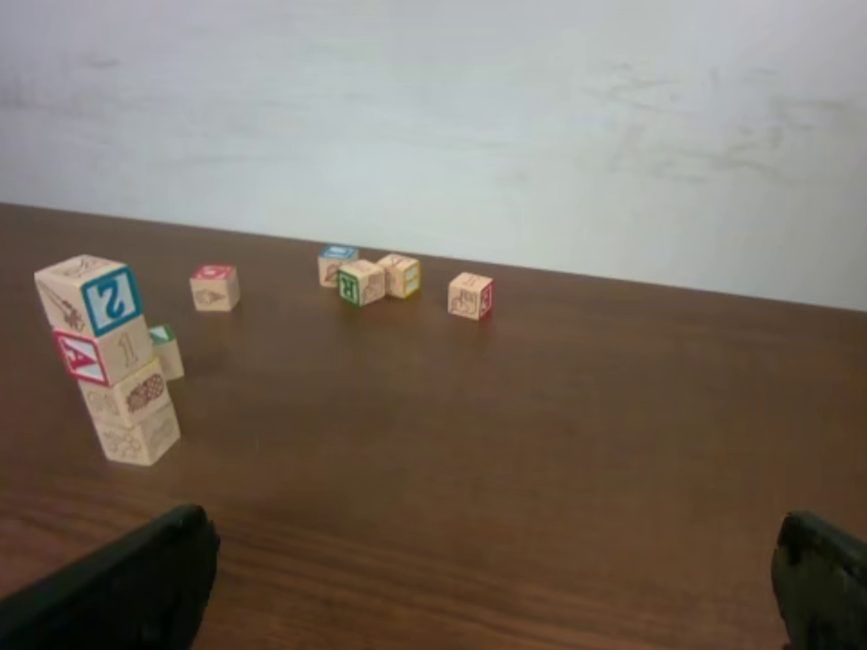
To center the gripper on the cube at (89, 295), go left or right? Left
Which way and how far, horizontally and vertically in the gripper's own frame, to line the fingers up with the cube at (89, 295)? Left 19.7 cm / down 3.4 cm
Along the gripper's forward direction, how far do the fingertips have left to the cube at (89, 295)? About 19.0 cm
